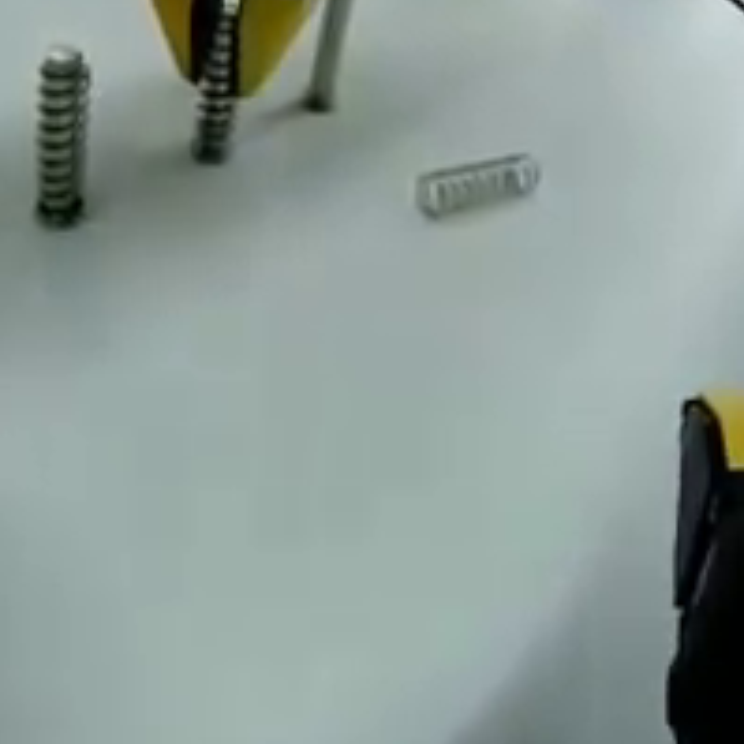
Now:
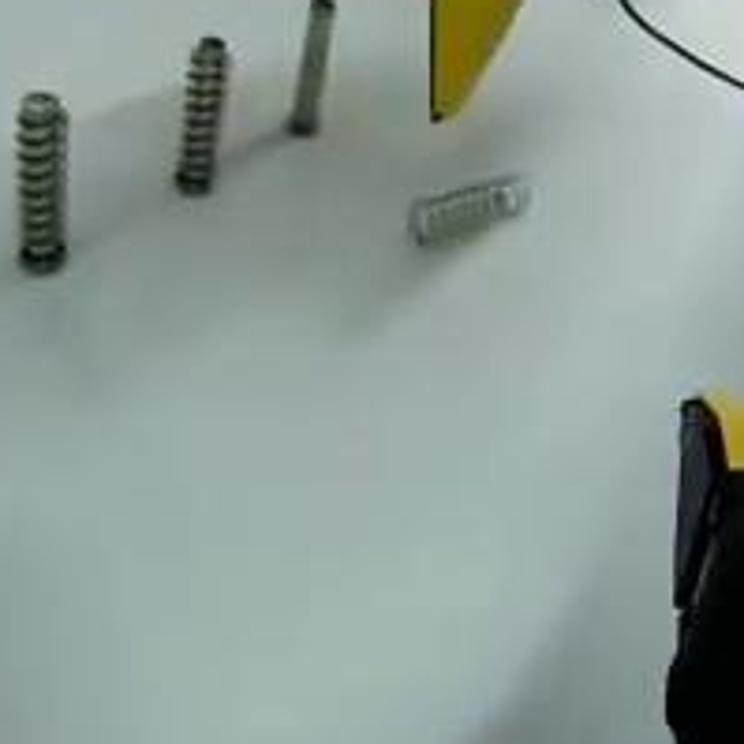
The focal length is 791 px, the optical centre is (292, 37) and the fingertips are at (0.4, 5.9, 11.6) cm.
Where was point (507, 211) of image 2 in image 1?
[518, 188]
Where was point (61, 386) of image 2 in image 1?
[71, 340]
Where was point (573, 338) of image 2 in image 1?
[577, 313]
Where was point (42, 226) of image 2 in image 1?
[61, 178]
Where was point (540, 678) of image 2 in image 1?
[540, 669]
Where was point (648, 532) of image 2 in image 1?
[649, 528]
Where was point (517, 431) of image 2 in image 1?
[517, 401]
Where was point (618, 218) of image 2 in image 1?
[626, 201]
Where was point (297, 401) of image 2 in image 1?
[300, 363]
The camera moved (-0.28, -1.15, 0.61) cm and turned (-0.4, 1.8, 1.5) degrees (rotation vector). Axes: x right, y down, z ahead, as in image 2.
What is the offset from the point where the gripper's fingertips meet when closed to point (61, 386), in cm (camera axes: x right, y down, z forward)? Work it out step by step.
In image 1: (71, 340)
Lens distortion: too large to triangulate
Depth ≈ 19.1 cm
Right of the camera ≈ -6.2 cm
Down from the camera ≈ 9.4 cm
From the fingertips = (right, down, depth) - fingertips = (-6.2, 9.4, 19.1) - (0.4, 5.9, 11.6) = (-6.6, 3.5, 7.5) cm
Is that point where the fingertips would close? no
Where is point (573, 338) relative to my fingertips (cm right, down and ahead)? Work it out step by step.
In image 1: (577, 313)
Lens distortion: too large to triangulate
Depth ≈ 23.6 cm
Right of the camera ≈ 9.3 cm
Down from the camera ≈ 9.9 cm
From the fingertips = (right, down, depth) - fingertips = (9.3, 9.9, 23.6) - (0.4, 5.9, 11.6) = (8.9, 4.0, 12.0) cm
Is that point where the fingertips would close? no
